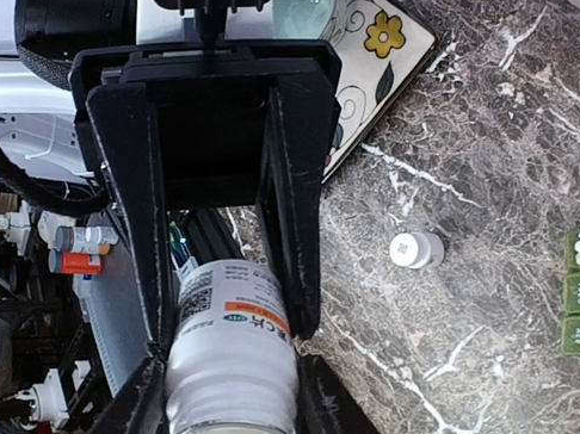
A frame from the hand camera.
With x increasing toward the image's left edge, which of the white bottle cap @ (418,249) or the white pill bottle @ (233,369) has the smaller x?
Options: the white bottle cap | the white pill bottle
the white bottle cap
If this image is rotated 90 degrees clockwise, would the white bottle cap @ (418,249) end up below or above the gripper?
Options: below | above
below
